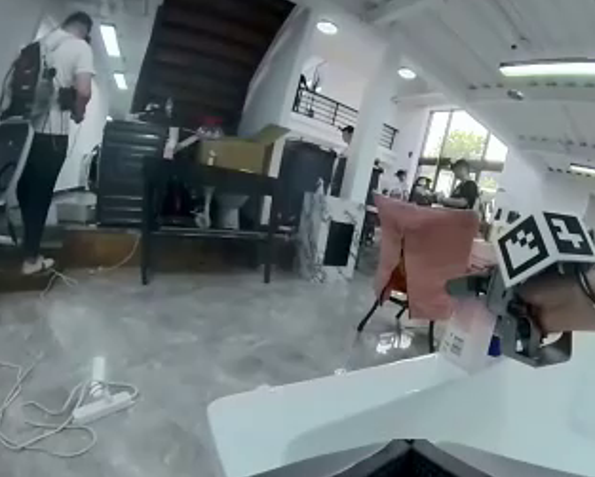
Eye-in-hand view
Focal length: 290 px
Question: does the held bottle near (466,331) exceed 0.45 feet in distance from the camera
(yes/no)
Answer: Yes.

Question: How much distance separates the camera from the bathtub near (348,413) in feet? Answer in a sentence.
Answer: The photo places the bathtub near (348,413) at a depth of 0.8 feet.

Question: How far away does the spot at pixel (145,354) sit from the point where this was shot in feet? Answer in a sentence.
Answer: Relative to the camera, the spot at pixel (145,354) sits at a depth of 4.2 feet.

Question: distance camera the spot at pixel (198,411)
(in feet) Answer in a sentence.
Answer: Measured from the camera, the spot at pixel (198,411) is 3.2 feet away.

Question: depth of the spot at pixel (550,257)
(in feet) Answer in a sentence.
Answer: The spot at pixel (550,257) is at a depth of 0.6 feet.

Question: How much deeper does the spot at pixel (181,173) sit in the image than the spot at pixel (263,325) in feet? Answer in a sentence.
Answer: The additional distance from the camera to the spot at pixel (181,173), beyond the spot at pixel (263,325), is 1.5 feet.

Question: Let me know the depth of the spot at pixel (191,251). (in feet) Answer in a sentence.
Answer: Relative to the camera, the spot at pixel (191,251) sits at a depth of 9.6 feet.

